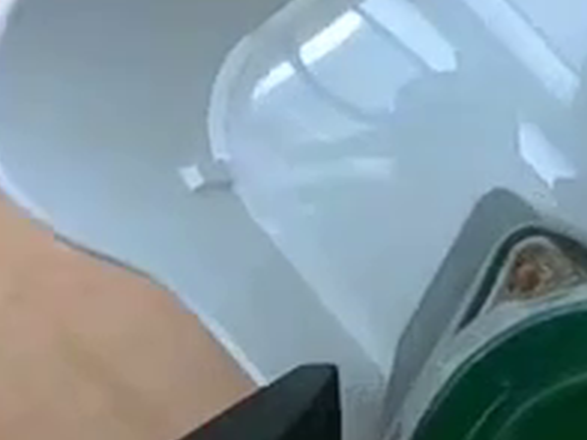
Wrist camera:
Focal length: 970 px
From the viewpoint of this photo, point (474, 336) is 10.6cm away.
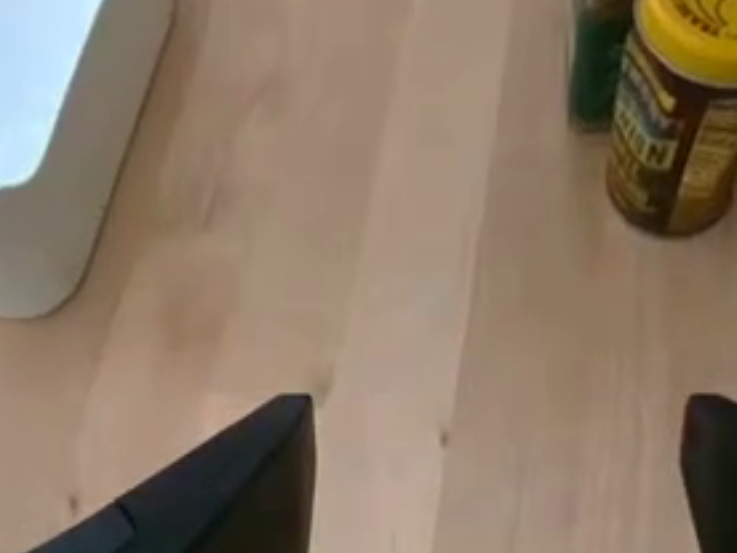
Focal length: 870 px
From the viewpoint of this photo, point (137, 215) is 37.3cm away.
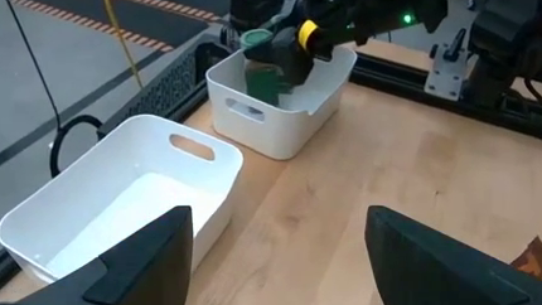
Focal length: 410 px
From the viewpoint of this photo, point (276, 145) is 50.2cm away.
